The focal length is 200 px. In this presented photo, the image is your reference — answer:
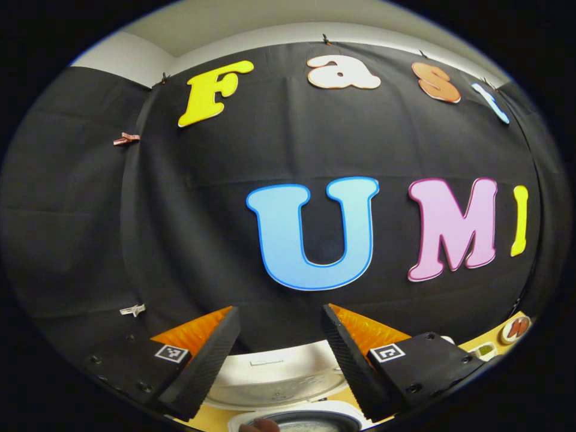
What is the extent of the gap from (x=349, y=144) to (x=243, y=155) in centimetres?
28.9

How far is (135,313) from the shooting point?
17.07 inches

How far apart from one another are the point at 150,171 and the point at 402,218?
2.655 feet

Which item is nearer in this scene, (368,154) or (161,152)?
(368,154)

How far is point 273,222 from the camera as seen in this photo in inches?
19.05

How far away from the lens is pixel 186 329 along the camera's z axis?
0.091 meters

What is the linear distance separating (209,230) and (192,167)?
0.234 meters

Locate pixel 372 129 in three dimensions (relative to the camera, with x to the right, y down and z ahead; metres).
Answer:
(0.234, -0.269, 0.440)

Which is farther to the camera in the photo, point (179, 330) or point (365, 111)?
point (365, 111)

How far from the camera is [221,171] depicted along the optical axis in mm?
513

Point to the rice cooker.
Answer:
(283, 375)

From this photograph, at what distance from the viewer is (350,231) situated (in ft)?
1.465

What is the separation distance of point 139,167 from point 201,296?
0.589 m

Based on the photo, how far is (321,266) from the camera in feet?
1.490

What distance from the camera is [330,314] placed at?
123 mm

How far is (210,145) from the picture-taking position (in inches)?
20.50

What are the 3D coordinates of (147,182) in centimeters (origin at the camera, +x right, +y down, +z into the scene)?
(-50.2, -14.3, 54.5)

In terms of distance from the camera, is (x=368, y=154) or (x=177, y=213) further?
(x=177, y=213)
